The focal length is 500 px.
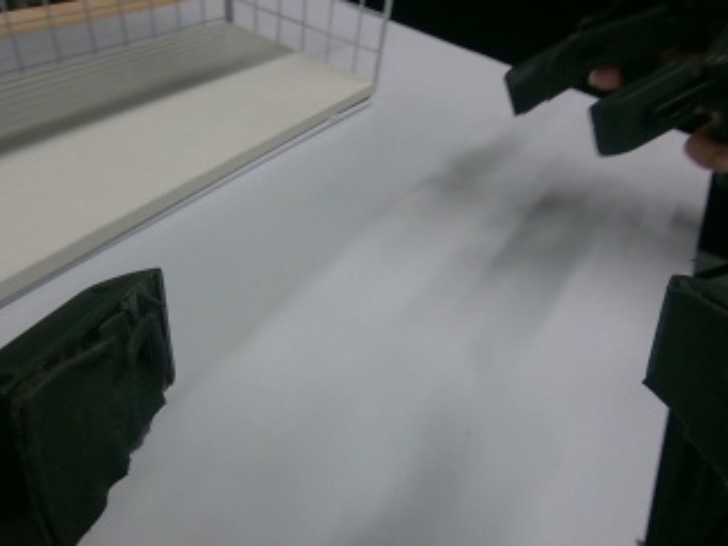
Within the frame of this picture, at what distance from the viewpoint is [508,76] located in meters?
0.269

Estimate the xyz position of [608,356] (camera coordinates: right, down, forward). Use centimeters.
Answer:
(11.7, 4.0, 23.6)

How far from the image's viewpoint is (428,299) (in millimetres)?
245

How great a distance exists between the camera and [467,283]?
0.257m

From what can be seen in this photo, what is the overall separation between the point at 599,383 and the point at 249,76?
301 millimetres

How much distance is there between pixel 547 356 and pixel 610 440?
44 mm

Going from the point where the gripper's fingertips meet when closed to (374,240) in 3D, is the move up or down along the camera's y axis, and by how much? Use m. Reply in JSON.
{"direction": "up", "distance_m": 0.026}

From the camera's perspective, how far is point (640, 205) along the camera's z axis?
343mm

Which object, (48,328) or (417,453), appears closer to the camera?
(48,328)

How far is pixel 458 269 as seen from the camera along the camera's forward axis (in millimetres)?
264

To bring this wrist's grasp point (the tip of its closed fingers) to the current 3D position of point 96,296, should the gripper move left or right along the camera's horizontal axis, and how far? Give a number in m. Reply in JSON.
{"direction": "left", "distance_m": 0.052}

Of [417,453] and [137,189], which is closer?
[417,453]

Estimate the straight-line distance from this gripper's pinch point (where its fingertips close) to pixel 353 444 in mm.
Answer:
91

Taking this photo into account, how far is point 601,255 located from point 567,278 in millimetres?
38

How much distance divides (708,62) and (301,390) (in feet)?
0.694

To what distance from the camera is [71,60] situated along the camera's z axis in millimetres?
331

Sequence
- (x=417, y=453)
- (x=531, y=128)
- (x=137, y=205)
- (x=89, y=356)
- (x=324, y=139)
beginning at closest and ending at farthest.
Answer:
(x=89, y=356)
(x=417, y=453)
(x=137, y=205)
(x=324, y=139)
(x=531, y=128)

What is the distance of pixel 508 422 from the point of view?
0.201 m

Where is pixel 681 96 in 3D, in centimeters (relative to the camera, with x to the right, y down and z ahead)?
(13.0, -7.2, 20.0)

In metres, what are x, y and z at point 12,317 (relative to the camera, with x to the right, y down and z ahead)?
(-0.143, 0.018, 0.199)

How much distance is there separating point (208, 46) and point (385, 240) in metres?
0.232

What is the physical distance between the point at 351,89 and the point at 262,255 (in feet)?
0.587

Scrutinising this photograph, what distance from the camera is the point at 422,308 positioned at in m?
0.240

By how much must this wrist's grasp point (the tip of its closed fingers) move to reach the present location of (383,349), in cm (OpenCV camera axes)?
(-0.1, 2.6, 10.4)

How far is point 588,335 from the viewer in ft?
0.800

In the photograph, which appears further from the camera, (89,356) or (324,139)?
(324,139)

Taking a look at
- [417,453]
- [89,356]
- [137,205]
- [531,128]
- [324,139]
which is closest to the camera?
[89,356]
